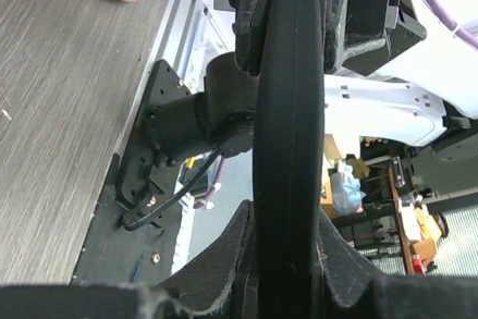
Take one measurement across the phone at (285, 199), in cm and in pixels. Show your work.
Real span ~ 1.2 cm
Edge pixels: (253, 198), (318, 200)
Apparent span = sqrt((318 - 253)**2 + (200 - 198)**2) = 65 px
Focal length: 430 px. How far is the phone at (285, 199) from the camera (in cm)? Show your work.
Depth = focal length * real span / apparent span = 430 * 1.2 / 65 = 7.9 cm
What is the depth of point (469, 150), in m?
0.494
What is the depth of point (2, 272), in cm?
26.6
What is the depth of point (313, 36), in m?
0.091
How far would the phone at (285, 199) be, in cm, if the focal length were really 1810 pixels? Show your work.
Depth = focal length * real span / apparent span = 1810 * 1.2 / 65 = 33.4 cm
